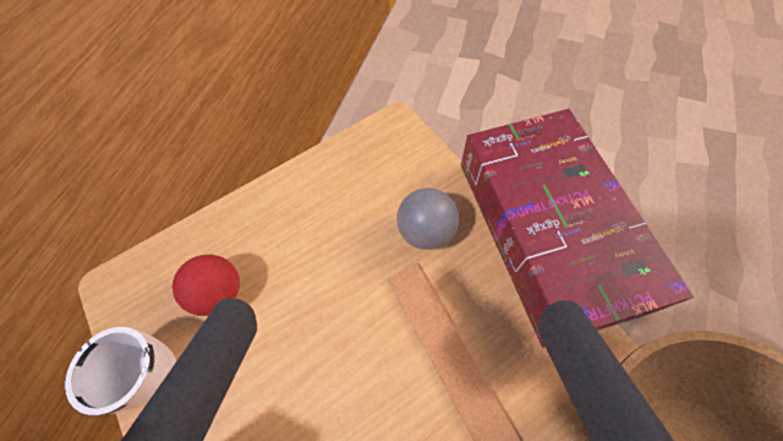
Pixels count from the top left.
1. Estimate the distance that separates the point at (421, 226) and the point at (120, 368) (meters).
roughly 0.211 m
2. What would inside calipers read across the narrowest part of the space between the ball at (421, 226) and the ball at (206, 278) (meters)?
roughly 0.111 m
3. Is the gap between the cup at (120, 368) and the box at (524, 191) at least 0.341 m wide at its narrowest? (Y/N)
N
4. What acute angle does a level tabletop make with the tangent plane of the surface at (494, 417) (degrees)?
roughly 0 degrees
